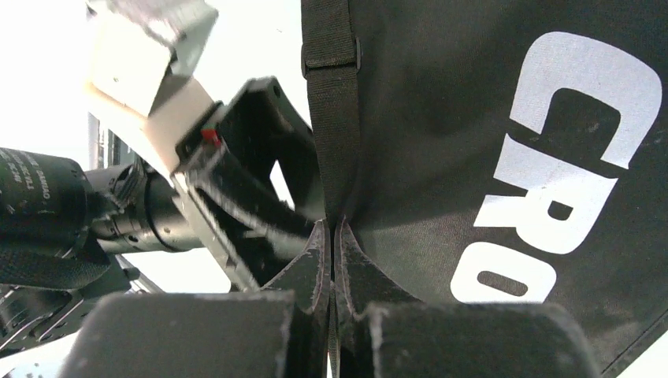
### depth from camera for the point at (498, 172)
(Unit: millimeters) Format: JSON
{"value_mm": 217}

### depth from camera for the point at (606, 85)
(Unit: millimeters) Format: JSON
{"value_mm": 180}

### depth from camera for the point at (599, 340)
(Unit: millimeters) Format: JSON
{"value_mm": 216}

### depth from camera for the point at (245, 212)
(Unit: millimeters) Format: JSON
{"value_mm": 148}

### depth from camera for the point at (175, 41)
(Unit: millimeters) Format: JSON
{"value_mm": 123}

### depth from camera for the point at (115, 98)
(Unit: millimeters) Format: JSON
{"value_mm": 139}

